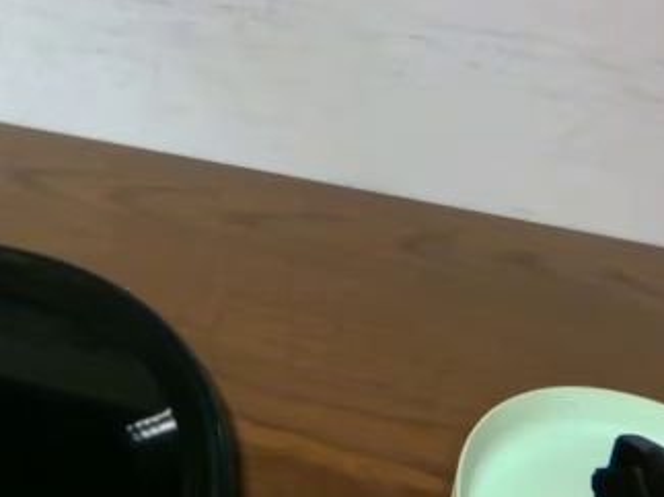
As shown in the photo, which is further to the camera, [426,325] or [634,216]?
[634,216]

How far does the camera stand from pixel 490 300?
0.497 meters

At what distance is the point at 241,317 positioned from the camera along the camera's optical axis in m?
0.426

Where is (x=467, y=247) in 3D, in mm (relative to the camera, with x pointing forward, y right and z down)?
(570, 110, -1)

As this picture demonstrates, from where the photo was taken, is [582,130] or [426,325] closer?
[426,325]

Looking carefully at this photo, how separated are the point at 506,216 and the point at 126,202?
0.342 metres

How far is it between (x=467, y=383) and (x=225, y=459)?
171 mm

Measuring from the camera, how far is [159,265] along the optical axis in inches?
18.13

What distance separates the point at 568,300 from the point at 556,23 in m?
0.220

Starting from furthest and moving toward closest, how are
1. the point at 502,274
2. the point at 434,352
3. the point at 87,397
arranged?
the point at 502,274
the point at 434,352
the point at 87,397

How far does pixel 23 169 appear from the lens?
561 mm

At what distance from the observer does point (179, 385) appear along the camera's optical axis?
1.113ft

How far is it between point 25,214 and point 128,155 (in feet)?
0.501

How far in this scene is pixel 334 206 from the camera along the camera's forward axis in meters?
0.597

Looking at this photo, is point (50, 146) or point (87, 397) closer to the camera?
point (87, 397)

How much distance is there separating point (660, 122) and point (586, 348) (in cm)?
22.8

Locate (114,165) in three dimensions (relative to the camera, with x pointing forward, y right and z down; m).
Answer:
(0.595, -0.201, -0.077)

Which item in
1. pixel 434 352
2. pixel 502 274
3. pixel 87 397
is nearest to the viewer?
pixel 87 397

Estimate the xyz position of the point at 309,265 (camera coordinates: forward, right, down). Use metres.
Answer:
(0.497, -0.018, 0.013)

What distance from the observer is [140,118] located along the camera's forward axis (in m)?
0.624

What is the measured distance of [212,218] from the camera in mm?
538

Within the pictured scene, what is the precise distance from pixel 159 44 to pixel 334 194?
8.19 inches

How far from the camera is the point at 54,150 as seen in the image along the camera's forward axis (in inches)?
23.65
